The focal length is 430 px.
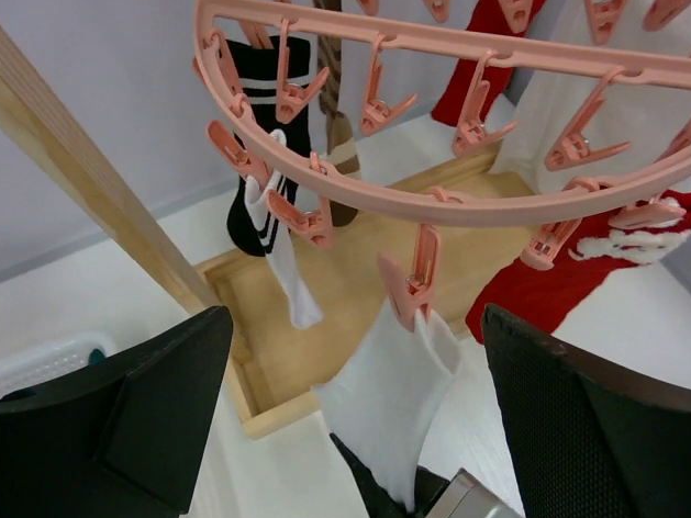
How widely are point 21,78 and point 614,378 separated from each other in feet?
0.825

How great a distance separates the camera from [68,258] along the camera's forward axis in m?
0.661

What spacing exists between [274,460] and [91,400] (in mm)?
490

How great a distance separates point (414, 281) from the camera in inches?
8.86

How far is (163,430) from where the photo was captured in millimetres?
100

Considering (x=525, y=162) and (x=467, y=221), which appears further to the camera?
(x=525, y=162)

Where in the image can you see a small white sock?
[298,293]

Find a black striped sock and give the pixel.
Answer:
[248,215]

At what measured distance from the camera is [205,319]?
130 mm

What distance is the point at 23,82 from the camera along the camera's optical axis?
0.195 m

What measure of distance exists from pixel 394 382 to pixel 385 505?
73 millimetres

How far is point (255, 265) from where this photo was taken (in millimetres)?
621

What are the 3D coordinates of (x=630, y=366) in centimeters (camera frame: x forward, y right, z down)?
(53.9, 36.4, 13.7)

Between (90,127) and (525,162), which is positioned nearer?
(90,127)

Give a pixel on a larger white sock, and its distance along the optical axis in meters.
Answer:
(382, 403), 0.267 meters

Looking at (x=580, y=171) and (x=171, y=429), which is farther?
(x=580, y=171)

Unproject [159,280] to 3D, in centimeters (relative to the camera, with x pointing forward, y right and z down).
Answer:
(33.5, -14.5, 1.7)

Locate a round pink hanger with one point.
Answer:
(465, 207)

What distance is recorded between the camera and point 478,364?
55.0 cm

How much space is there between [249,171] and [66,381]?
19.0cm

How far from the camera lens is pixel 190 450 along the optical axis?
0.115 m
